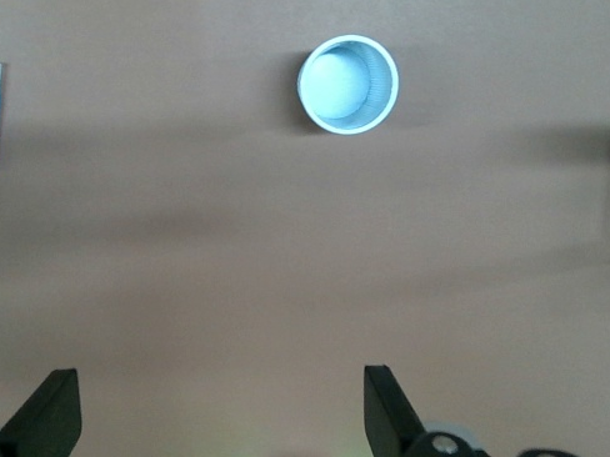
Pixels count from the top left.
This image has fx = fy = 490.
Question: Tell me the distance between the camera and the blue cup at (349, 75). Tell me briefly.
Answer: Around 0.528 m.

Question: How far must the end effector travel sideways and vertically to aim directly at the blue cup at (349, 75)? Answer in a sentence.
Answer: 0.118 m to the right and 0.152 m up should do it.

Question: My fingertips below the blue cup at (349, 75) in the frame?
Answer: Yes.

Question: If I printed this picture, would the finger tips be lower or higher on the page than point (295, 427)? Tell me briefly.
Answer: In the picture, the finger tips appear higher than point (295, 427).

